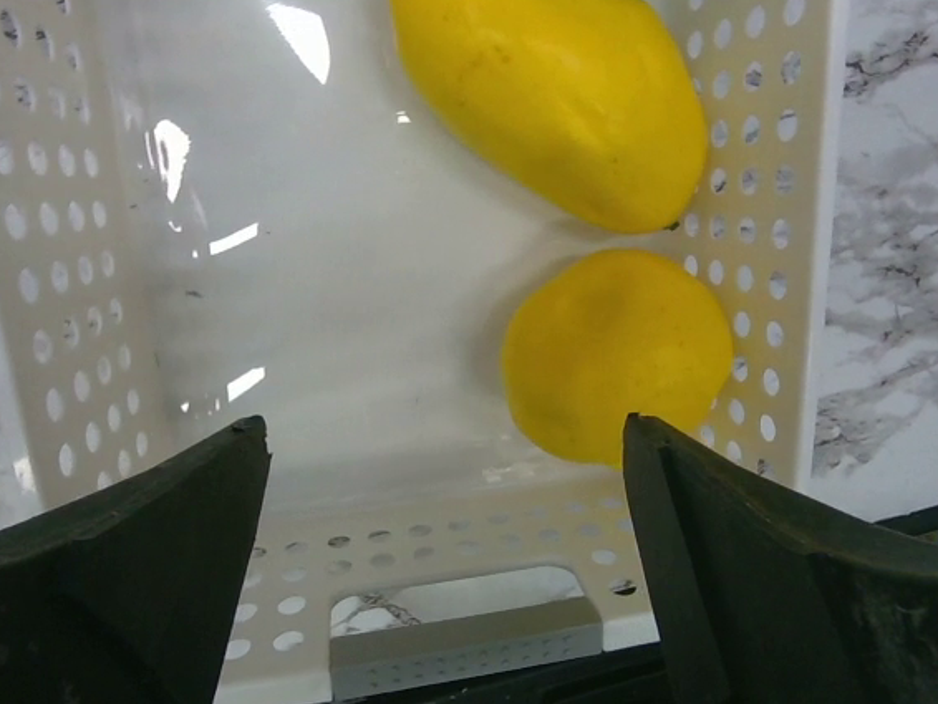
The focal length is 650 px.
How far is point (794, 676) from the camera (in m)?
0.07
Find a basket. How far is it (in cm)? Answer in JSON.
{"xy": [221, 221], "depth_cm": 22.0}
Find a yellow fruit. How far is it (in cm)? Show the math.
Location: (625, 337)
Edges: (509, 404), (720, 308)
Apparent size = √((720 - 509)² + (404 - 308)²) = 232 px
Physical size ≈ 7.6 cm
Depth = focal length · physical size / apparent size = 650 · 7.6 / 232 = 21.3 cm
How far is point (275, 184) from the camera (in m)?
0.22
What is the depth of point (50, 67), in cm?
17.0
